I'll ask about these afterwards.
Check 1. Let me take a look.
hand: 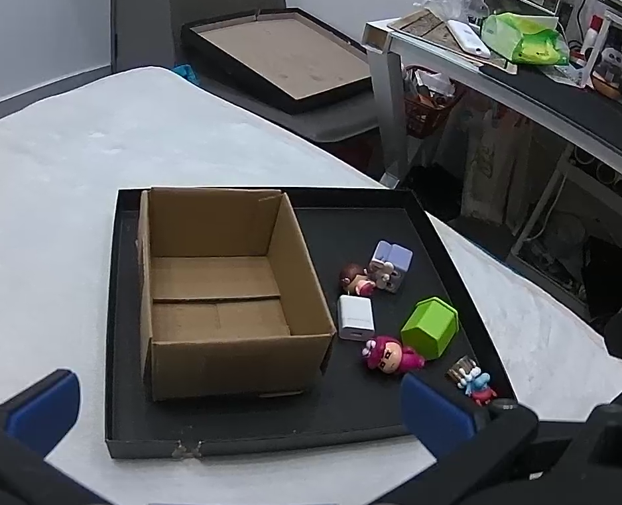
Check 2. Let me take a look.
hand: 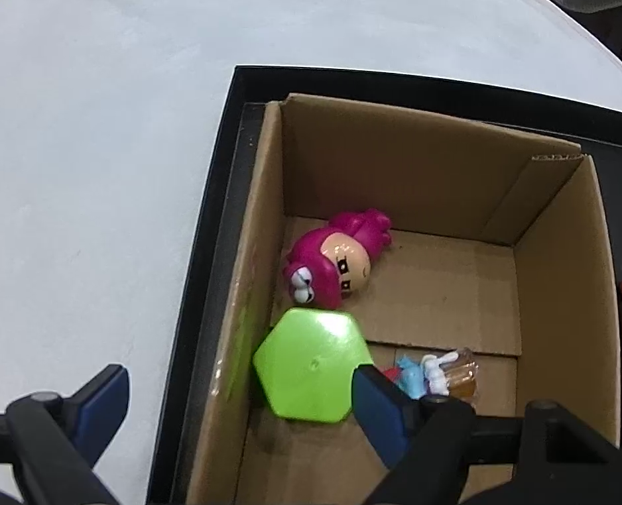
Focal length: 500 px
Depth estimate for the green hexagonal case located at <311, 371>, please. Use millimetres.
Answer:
Looks like 191 millimeters.
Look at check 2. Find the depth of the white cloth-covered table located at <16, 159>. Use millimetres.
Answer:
315 millimeters from the camera.
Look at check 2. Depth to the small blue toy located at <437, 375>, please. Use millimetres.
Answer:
The small blue toy located at <437, 375> sits about 221 millimeters away.
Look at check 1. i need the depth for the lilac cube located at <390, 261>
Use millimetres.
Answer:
Maybe 555 millimeters.
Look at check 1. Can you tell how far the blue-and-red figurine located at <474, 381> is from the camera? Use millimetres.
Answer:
Roughly 486 millimeters.
